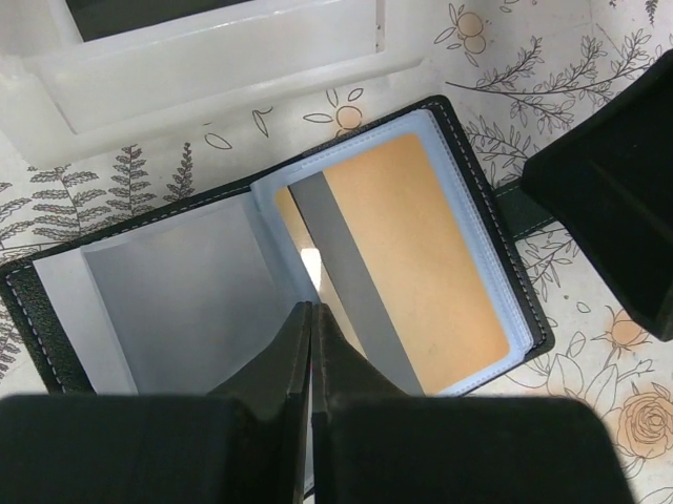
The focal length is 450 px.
Looking through the camera, the orange credit card located at (419, 263) is about 0.154 meters away.
Between the point at (359, 48) and the point at (447, 45), the one more in the foreground is the point at (359, 48).
The distance from the camera to the point at (199, 383) comes out to 0.143 meters.
The additional distance from the camera to the open card holder located at (177, 284), beyond the point at (538, 474), is 0.113 meters.
